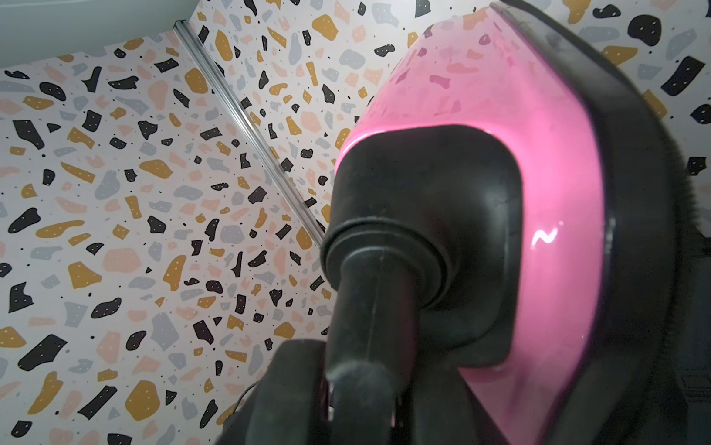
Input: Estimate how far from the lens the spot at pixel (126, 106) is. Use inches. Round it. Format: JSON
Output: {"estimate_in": 27}
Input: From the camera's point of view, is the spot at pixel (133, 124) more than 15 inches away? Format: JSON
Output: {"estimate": true}
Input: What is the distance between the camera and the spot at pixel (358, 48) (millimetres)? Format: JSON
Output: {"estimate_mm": 582}
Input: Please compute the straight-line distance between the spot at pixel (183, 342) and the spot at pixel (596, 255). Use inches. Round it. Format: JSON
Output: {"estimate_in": 31}
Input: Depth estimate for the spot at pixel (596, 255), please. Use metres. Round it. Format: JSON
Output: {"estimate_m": 0.08}
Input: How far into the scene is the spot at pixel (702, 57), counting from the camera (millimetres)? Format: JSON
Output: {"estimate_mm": 353}
